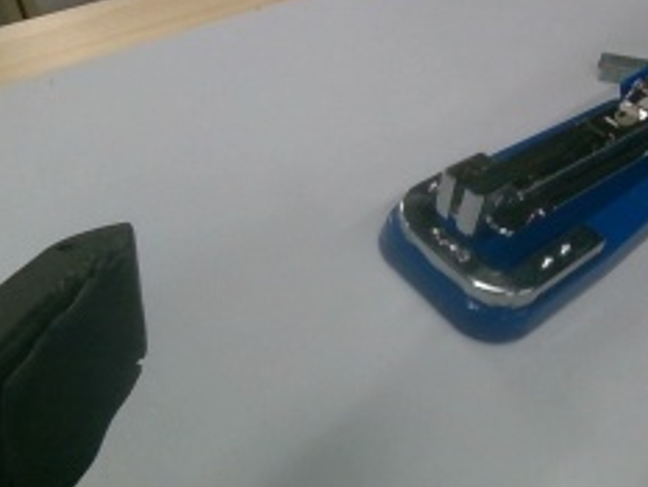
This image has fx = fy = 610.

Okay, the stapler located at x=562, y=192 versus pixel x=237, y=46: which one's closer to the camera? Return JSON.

{"answer": "stapler located at x=562, y=192"}

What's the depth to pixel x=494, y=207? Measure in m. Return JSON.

{"answer_m": 0.166}

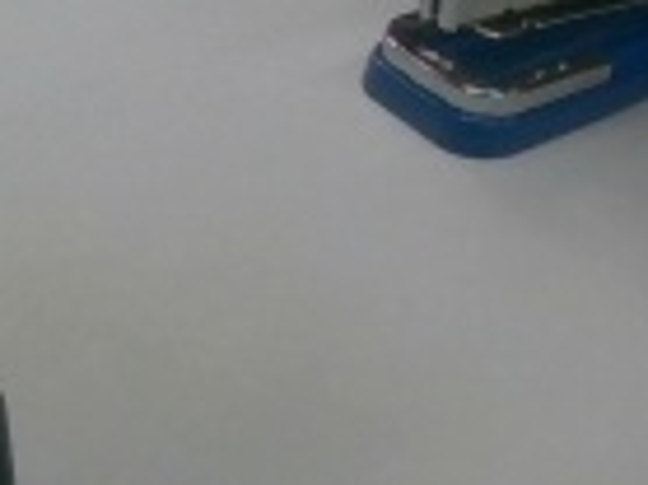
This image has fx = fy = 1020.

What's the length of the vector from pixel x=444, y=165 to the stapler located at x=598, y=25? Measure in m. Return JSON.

{"answer_m": 0.068}

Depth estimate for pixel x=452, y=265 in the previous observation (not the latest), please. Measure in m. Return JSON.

{"answer_m": 0.173}

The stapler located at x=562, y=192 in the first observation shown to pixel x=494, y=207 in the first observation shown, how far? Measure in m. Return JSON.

{"answer_m": 0.030}

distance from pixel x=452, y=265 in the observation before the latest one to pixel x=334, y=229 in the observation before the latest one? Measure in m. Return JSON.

{"answer_m": 0.047}

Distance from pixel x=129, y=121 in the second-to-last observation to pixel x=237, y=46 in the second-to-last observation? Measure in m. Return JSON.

{"answer_m": 0.071}

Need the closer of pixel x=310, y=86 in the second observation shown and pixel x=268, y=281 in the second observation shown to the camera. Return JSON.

{"answer": "pixel x=268, y=281 in the second observation shown"}

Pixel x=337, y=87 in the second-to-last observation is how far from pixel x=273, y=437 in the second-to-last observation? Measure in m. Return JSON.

{"answer_m": 0.160}

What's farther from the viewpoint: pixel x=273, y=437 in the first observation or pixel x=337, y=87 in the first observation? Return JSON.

{"answer": "pixel x=337, y=87 in the first observation"}

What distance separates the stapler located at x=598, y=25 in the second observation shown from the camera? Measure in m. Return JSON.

{"answer_m": 0.293}

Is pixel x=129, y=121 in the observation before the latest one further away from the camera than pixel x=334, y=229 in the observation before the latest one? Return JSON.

{"answer": true}

